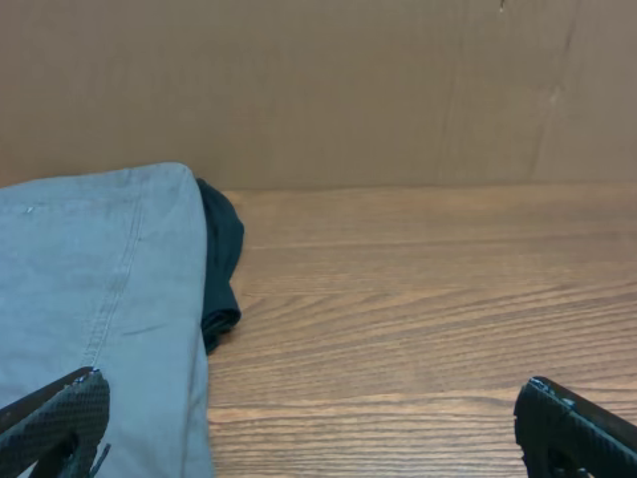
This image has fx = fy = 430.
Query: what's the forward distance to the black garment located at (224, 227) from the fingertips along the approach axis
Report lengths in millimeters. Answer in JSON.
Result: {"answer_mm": 352}
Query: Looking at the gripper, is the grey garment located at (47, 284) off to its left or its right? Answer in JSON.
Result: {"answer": "left"}
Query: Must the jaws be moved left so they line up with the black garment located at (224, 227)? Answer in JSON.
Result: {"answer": true}
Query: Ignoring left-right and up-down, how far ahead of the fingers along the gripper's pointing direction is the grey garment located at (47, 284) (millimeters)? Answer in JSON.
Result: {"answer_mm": 234}
